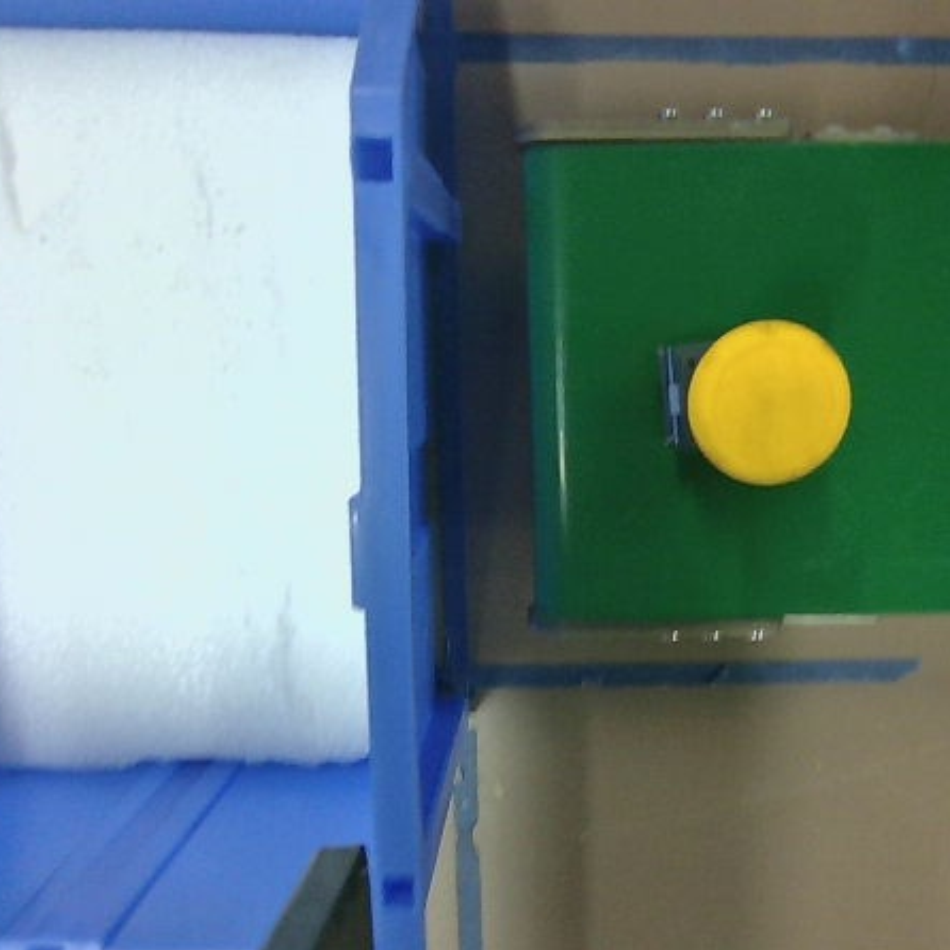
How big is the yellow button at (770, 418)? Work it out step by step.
Real size ~ 4.5 cm
Opposite edges: (770, 320), (770, 484)
Apparent size = 484 - 320 = 164 px
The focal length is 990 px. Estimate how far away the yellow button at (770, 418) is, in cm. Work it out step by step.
Distance from the camera = focal length * real size / apparent size = 990 * 4.5 / 164 = 27.2 cm
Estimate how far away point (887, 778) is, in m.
0.416
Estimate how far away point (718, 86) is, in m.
0.354
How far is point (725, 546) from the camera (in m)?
0.310
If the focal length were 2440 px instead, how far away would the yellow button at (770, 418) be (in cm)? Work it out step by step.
Distance from the camera = focal length * real size / apparent size = 2440 * 4.5 / 164 = 67.0 cm
